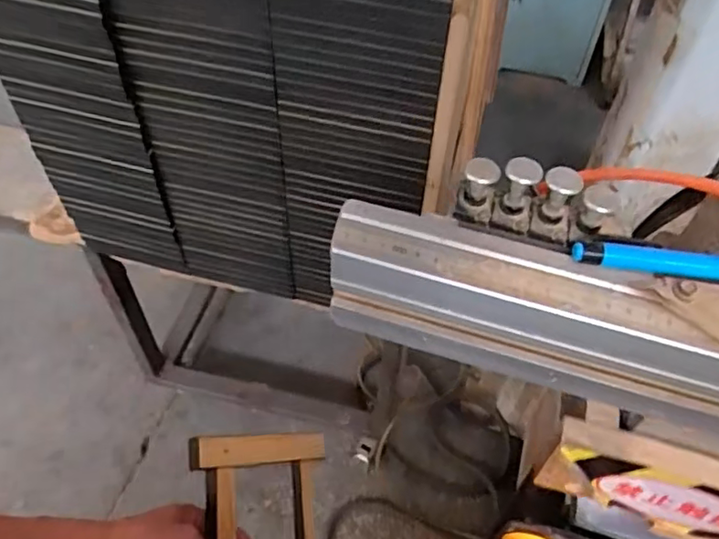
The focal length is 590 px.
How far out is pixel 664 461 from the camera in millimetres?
387

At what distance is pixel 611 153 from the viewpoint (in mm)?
910

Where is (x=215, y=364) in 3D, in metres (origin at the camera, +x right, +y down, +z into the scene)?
(-0.443, 0.294, 1.843)

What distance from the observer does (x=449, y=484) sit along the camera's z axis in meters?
1.58

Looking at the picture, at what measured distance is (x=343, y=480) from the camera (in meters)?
1.50

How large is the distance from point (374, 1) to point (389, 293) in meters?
0.37

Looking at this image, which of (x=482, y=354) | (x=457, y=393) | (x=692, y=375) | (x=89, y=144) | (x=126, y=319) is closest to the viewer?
(x=692, y=375)

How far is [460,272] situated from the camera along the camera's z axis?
1.024 ft

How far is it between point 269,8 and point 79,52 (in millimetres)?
257

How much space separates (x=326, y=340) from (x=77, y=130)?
1.14 m

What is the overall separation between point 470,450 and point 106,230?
109.4cm

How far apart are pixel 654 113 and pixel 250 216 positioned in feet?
1.94

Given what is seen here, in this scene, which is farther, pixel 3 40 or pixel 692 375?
pixel 3 40

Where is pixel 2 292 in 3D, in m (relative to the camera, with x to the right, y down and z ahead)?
(-1.132, 0.074, 1.920)

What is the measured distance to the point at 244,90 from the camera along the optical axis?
713 mm

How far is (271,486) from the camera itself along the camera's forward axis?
150.5 cm

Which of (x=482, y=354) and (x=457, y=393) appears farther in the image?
(x=457, y=393)

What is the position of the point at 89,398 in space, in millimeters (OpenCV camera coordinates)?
(-762, 366, 1706)

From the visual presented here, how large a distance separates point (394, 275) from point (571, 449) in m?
0.18

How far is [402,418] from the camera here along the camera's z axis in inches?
64.46

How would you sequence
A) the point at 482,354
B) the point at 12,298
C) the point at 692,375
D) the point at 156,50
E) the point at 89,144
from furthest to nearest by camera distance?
1. the point at 12,298
2. the point at 89,144
3. the point at 156,50
4. the point at 482,354
5. the point at 692,375

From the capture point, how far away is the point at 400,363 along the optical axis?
1.67 metres

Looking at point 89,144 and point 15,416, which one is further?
point 15,416
